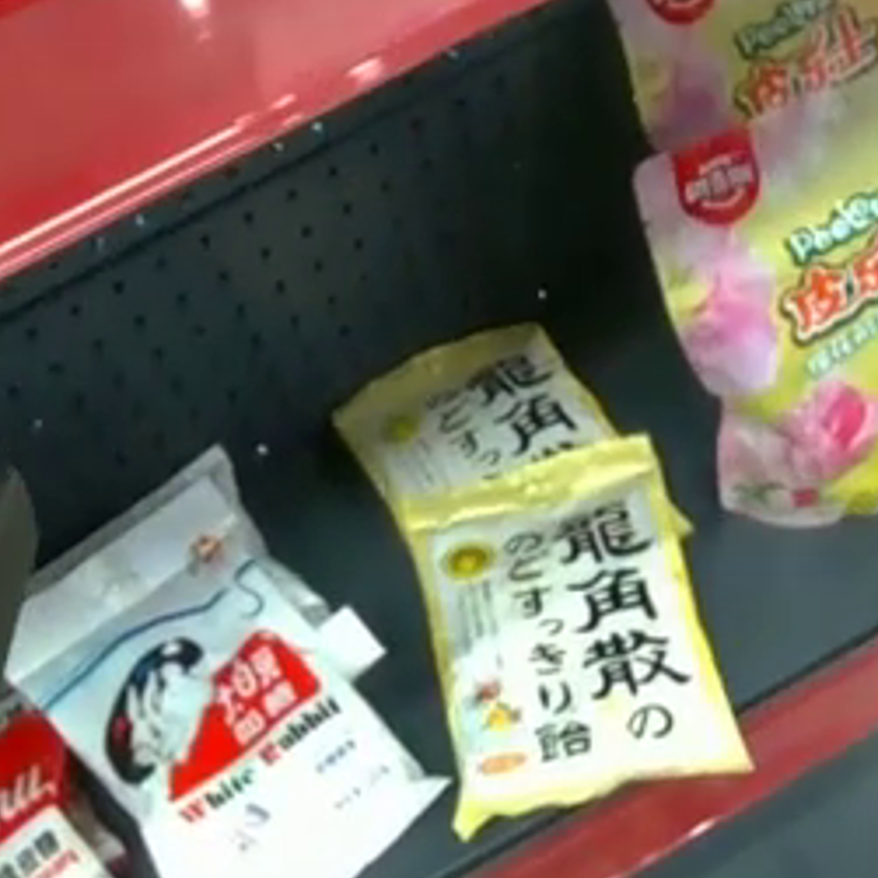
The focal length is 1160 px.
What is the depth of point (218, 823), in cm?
52.5
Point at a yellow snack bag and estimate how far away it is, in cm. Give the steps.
Location: (589, 708)
Edges: (437, 663), (692, 602)
Apparent size = sqrt((692 - 437)^2 + (663 - 602)^2) = 262 px
Real size ≈ 12.3 cm
Distance = focal length * real size / apparent size = 1160 * 12.3 / 262 = 54.5 cm
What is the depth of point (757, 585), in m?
0.565
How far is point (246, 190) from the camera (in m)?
0.570
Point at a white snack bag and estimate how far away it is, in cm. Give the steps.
Location: (176, 669)
Edges: (114, 796), (328, 650)
Apparent size = sqrt((328 - 114)^2 + (796 - 650)^2) = 259 px
Real size ≈ 12.1 cm
Distance = focal length * real size / apparent size = 1160 * 12.1 / 259 = 54.2 cm
